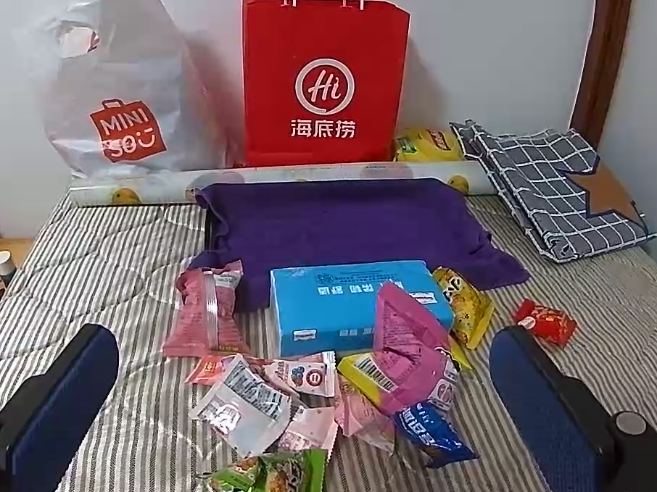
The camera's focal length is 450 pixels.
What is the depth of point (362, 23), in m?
0.574
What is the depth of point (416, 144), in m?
0.725
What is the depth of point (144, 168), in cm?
60.4
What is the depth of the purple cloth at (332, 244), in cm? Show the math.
Real span ~ 33.3 cm
Edge pixels: (210, 248), (489, 240)
Span in pixels = sqrt((489 - 210)**2 + (248 - 240)**2) = 279 px
Distance from the camera = focal length * real span / span in pixels = 450 * 33.3 / 279 = 53.7 cm
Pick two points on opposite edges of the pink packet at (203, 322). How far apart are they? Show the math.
Real span ~ 7.7 cm
Edge pixels: (198, 269), (206, 354)
Span in pixels = sqrt((206 - 198)**2 + (354 - 269)**2) = 85 px
